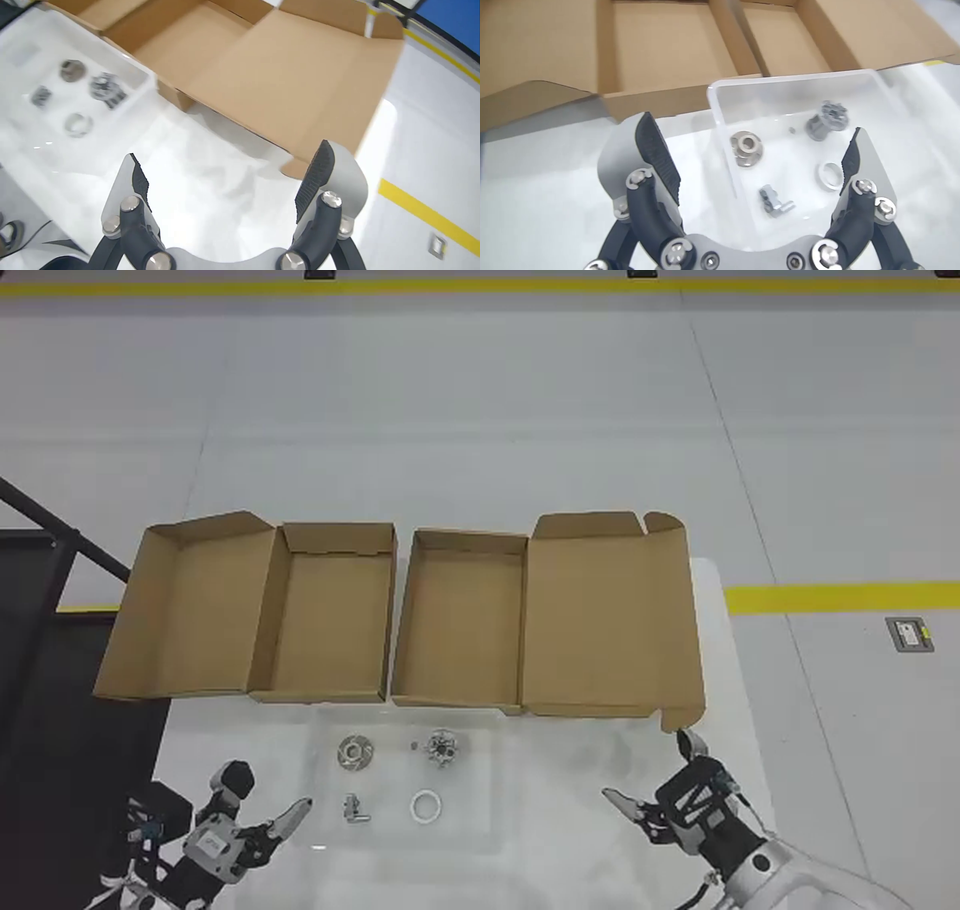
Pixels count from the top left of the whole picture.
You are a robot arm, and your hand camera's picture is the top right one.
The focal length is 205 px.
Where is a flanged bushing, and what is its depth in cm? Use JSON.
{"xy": [744, 146], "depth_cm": 31.8}
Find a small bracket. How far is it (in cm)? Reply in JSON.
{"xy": [775, 201], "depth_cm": 27.7}
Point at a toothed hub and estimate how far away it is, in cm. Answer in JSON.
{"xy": [828, 120], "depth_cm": 31.7}
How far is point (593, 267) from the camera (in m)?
0.069
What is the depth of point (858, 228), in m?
0.068
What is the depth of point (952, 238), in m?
0.324
